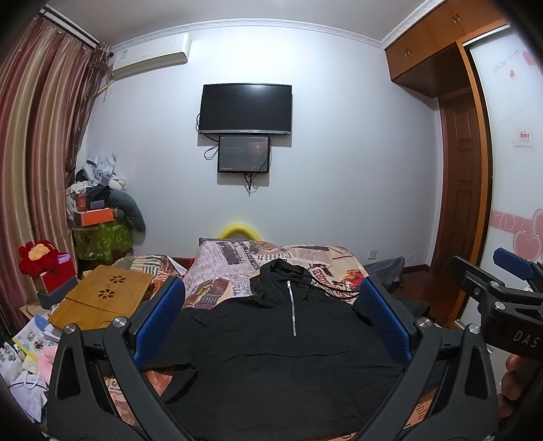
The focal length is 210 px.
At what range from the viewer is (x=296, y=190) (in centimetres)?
165.8

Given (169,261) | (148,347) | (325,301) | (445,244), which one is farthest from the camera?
(445,244)

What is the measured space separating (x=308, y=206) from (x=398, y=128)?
119.8cm

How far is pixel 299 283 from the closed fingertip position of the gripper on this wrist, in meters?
0.527

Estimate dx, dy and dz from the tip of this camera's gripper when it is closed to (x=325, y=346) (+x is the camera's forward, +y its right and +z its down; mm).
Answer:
(261, 118, 252)

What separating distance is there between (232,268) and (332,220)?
1172 mm

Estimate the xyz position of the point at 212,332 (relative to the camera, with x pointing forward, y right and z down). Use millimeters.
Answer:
(426, -142, 272)

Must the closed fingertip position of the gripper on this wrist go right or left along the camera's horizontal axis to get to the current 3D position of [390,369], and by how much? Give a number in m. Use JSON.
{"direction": "right", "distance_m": 0.213}

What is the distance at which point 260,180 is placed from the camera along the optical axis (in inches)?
63.88

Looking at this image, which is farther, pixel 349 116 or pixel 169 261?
pixel 349 116

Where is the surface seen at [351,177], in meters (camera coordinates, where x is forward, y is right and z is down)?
(1.671, 0.677, -0.348)

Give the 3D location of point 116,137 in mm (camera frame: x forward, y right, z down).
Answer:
(1416, -1441, -749)

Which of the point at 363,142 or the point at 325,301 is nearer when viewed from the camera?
the point at 325,301

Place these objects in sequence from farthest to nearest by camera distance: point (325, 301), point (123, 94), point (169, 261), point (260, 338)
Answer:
point (123, 94), point (169, 261), point (325, 301), point (260, 338)

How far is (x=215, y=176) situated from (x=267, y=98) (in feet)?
2.440

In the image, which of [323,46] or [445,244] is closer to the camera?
[323,46]

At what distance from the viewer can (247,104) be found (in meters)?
1.429

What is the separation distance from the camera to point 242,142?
148.4cm

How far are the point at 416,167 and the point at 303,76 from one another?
54.86 inches

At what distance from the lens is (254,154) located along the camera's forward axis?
4.953 ft

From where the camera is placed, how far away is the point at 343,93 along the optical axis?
152.1 centimetres

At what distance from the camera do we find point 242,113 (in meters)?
1.440

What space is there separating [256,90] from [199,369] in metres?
1.707

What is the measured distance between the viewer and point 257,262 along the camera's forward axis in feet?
2.890

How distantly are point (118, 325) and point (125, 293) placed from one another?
828 millimetres

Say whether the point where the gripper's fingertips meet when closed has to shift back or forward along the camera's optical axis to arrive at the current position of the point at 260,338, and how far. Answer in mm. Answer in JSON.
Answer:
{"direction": "forward", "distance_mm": 292}

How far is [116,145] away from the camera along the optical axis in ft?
4.699
